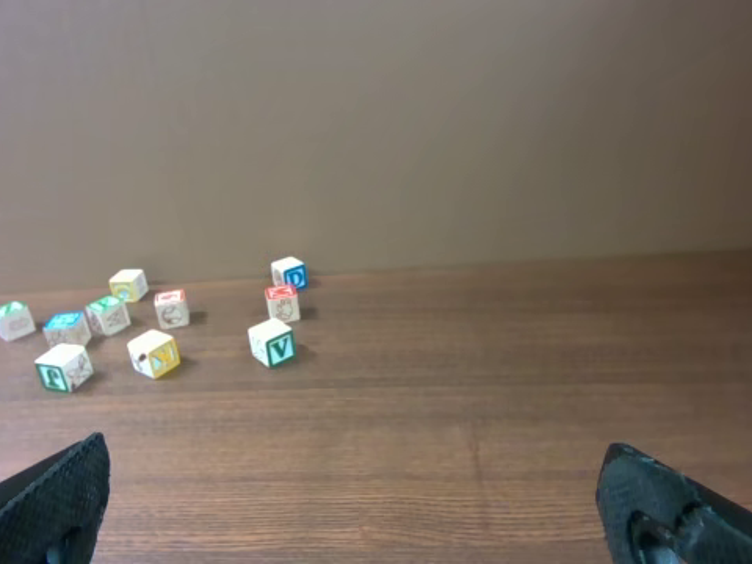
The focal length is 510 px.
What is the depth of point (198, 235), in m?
0.61
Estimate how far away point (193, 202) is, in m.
0.59
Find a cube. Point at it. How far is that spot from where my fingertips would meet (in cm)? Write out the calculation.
Where the fingertips would meet: pixel (352, 467), depth ≈ 9.5 cm
Cube: pixel (65, 367), depth ≈ 43.5 cm
Ahead = object depth - fingertip depth = 43.5 - 9.5 = 34.0 cm
Right of the fingertips ≈ -24.9 cm
Down from the fingertips ≈ 4.0 cm
Total distance = √(ahead² + right² + down²) = √(34.0² + (-24.9)² + 4.0²) = 42.3 cm
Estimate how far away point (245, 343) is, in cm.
49.2
